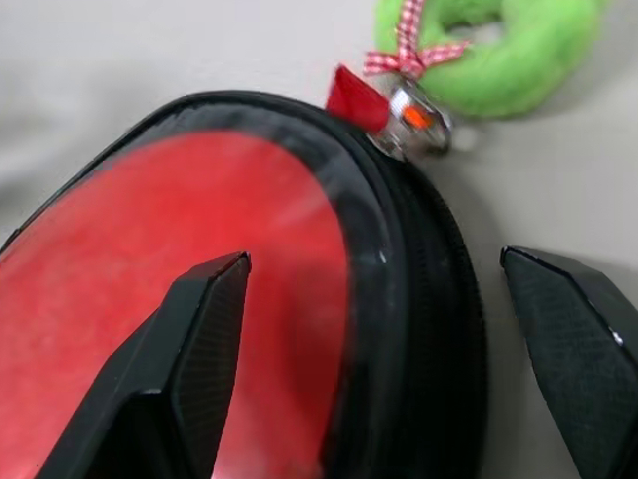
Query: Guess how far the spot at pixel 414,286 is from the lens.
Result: The distance between the lens and the spot at pixel 414,286 is 3.6 in.
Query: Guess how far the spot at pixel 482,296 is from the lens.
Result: The distance between the lens and the spot at pixel 482,296 is 4.2 in.
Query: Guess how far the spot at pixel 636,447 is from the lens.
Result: The distance between the lens and the spot at pixel 636,447 is 2.4 in.
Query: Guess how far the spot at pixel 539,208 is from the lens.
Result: The distance between the lens and the spot at pixel 539,208 is 4.4 in.
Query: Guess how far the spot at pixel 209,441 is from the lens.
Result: The distance between the lens and the spot at pixel 209,441 is 2.9 in.
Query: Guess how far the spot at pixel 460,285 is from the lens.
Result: The distance between the lens and the spot at pixel 460,285 is 4.1 in.
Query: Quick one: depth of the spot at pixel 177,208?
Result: The distance from the camera to the spot at pixel 177,208 is 5.3 in.
